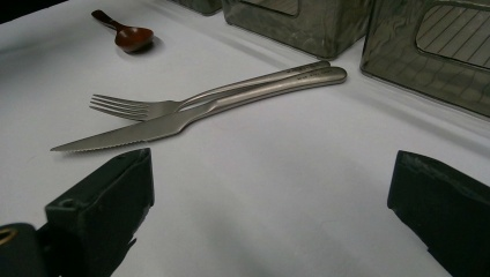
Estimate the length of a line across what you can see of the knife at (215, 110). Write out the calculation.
Real size ≈ 20.8 cm
Edge pixels: (80, 151), (346, 71)
Size in the image = √((346 − 80)² + (151 − 71)²) = 278 px
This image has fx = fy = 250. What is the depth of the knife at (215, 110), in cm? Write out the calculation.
Distance from the camera = focal length × real size / size in the image = 250 × 20.8 / 278 = 18.7 cm
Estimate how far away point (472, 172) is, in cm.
13.1
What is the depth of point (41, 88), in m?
0.263
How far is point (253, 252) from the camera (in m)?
0.123
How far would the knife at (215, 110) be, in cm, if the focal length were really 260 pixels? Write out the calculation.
Distance from the camera = focal length × real size / size in the image = 260 × 20.8 / 278 = 19.5 cm
